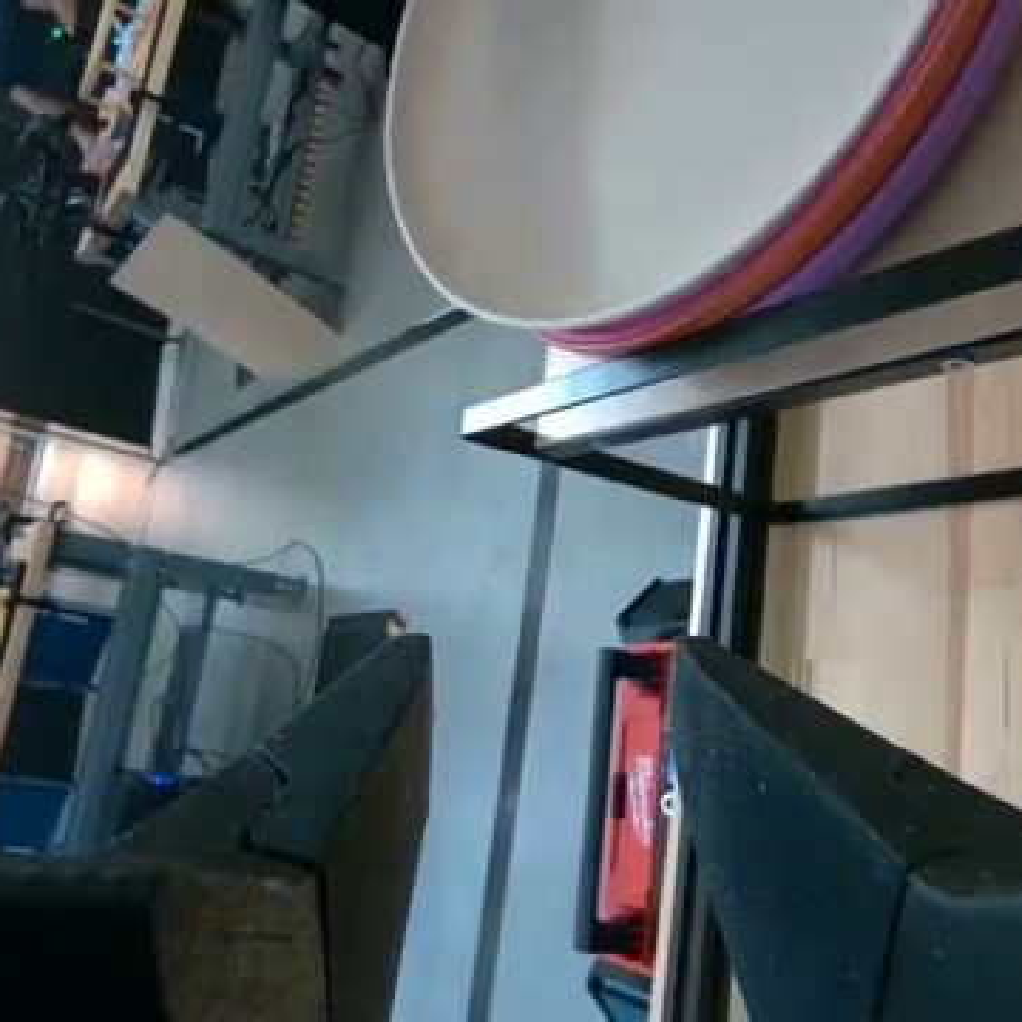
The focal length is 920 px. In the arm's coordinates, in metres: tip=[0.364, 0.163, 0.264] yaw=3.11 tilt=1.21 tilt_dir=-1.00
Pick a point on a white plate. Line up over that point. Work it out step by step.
White plate: at (617, 129)
Spot straight below the gripper: right of the picture
Gap right in the picture ≈ -0.060 m
Gap up in the picture ≈ 0.233 m
Picture right, in the arm's axes = (cos(yaw), sin(yaw)) = (cos(3.11), sin(3.11)) = (-1.000, 0.032)
Picture up, in the arm's axes = (-sin(yaw), cos(yaw)) = (-0.032, -1.000)
Move = gap right × picture right + gap up × picture up = -0.060 × (-1.000, 0.032) + 0.233 × (-0.032, -1.000) = (0.053, -0.235) m
Goal = tip + move = (0.364, 0.163) + (0.053, -0.235) = (0.417, -0.072) m
Distance to move = √(0.053² + (-0.235)²) = 0.241 m
Lined up already (within 0.02 m)? 0.241 ≥ 0.02, so no
